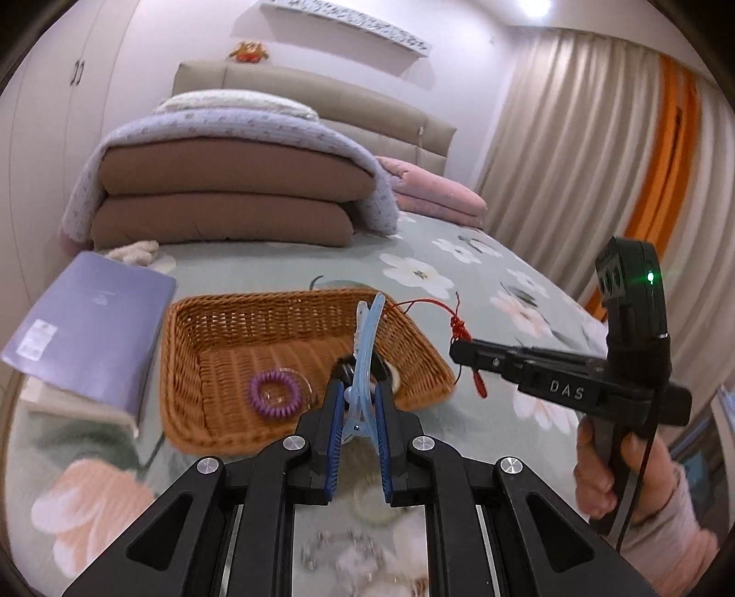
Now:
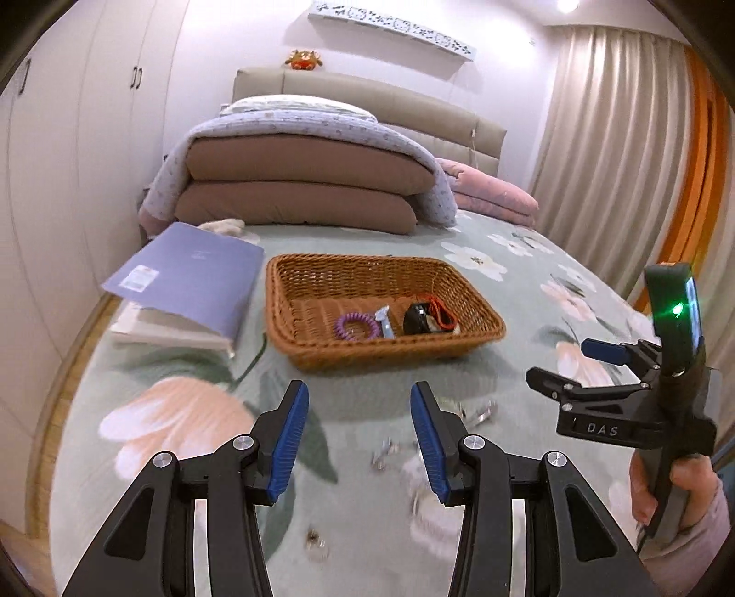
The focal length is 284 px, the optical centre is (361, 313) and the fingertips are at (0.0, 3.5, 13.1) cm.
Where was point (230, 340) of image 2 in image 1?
[132, 414]
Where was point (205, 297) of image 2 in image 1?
[105, 359]
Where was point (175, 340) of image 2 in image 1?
[80, 414]
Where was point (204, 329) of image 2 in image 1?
[102, 404]
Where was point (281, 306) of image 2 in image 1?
[178, 375]
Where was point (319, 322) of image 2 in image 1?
[231, 384]
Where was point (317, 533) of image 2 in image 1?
out of view
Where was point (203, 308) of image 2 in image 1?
[102, 375]
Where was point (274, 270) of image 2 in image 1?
[173, 324]
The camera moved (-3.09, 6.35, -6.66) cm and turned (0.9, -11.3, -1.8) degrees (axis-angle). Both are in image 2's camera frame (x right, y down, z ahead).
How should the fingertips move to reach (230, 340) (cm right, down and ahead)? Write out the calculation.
Same point in image 1: (132, 414)
Lens distortion: too large to triangulate
Depth by eye ≈ 29.6 cm
Right of the camera ≈ -14.8 cm
Down from the camera ≈ 3.0 cm
Offset = (right, down, depth) - fingertips = (-14.8, 3.0, 29.6) - (0.0, 3.5, 13.1) = (-14.8, -0.5, 16.5) cm
Would closing now pinch that exact spot? no
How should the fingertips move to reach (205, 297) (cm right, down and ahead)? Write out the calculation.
Same point in image 1: (105, 359)
Lens distortion: too large to triangulate
Depth by eye ≈ 30.9 cm
Right of the camera ≈ -19.1 cm
Down from the camera ≈ -2.0 cm
Offset = (right, down, depth) - fingertips = (-19.1, -2.0, 30.9) - (0.0, 3.5, 13.1) = (-19.1, -5.5, 17.8) cm
Would closing now pinch that exact spot? no
